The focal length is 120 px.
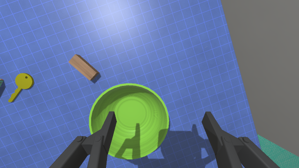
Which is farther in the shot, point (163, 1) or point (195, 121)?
point (195, 121)

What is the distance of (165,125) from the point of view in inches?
7.61

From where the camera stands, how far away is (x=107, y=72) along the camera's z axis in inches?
8.51

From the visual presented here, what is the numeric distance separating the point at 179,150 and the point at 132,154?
0.330 ft

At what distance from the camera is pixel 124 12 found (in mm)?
207

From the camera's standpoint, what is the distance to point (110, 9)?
0.673ft

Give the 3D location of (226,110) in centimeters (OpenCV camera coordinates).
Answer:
(15.1, 5.3, 23.8)

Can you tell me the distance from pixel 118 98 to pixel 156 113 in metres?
0.073

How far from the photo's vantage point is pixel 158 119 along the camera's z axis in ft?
0.694

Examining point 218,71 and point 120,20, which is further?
point 218,71

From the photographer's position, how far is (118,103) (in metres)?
0.219

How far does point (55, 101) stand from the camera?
21.6 cm

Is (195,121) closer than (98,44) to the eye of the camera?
No

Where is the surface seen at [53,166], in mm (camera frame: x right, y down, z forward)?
(-65, 56, 83)

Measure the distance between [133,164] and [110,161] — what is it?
4.5 cm

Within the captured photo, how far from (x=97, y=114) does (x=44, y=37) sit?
0.513 ft

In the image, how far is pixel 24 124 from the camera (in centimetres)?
21.7
